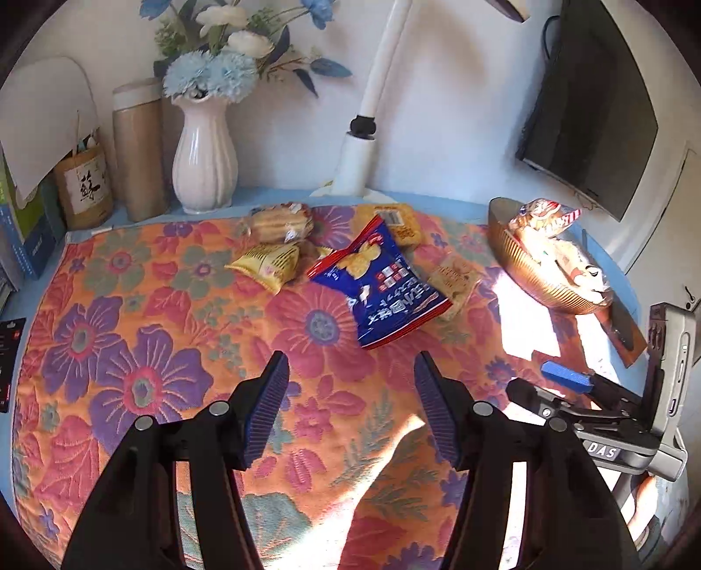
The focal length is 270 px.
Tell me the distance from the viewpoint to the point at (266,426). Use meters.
That's 0.081 meters.

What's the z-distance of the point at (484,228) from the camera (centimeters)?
It's about 45.4 centimeters away.

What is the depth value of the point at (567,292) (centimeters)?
Somewhere near 27.9 centimeters.

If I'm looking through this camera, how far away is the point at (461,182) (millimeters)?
It's 532 millimeters away.

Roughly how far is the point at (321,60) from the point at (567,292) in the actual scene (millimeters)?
My estimate is 463 millimeters.

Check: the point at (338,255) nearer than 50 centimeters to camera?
yes

